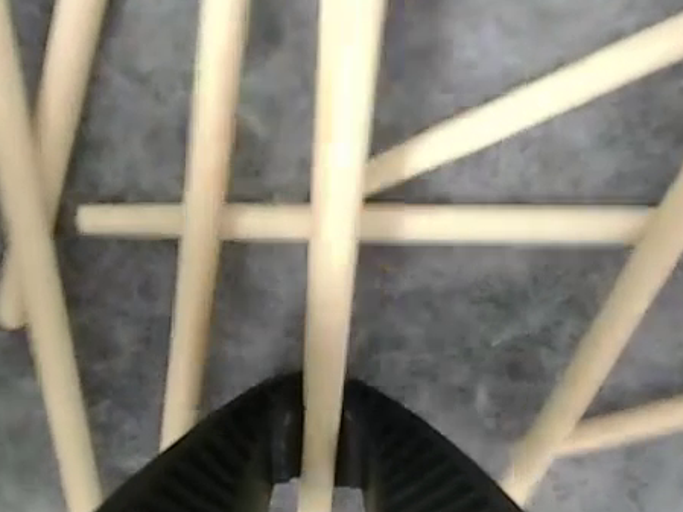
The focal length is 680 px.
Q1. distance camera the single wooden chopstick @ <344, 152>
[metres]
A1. 0.099 m

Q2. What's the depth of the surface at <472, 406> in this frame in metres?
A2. 0.123 m

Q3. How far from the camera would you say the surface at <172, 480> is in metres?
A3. 0.098 m

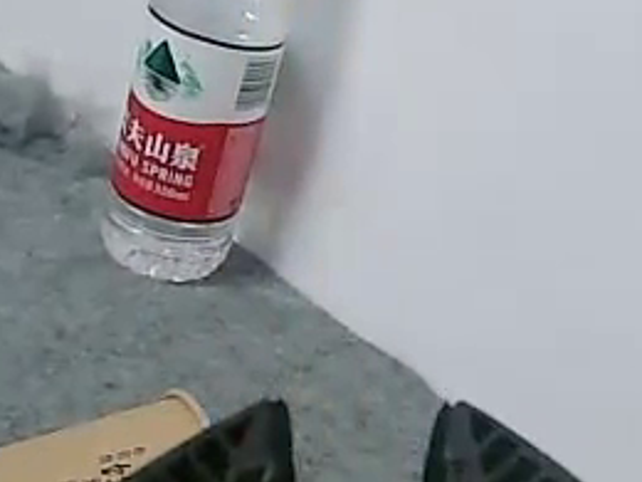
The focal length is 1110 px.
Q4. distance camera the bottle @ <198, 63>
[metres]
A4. 0.507 m

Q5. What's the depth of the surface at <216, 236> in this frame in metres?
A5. 0.557 m

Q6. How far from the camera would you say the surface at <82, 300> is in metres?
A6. 0.525 m

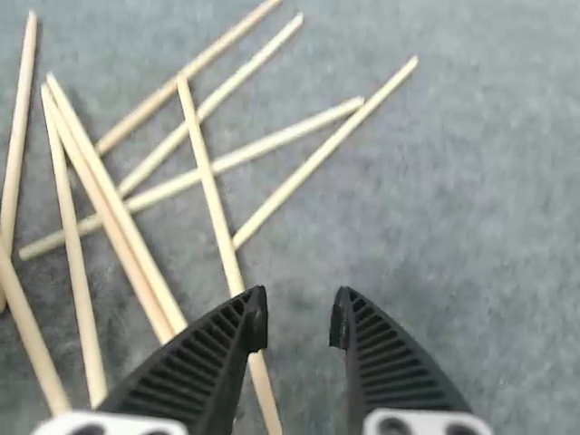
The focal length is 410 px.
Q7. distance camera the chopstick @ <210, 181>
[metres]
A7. 0.203 m

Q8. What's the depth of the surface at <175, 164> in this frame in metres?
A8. 0.208 m

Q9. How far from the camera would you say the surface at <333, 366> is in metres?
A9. 0.170 m

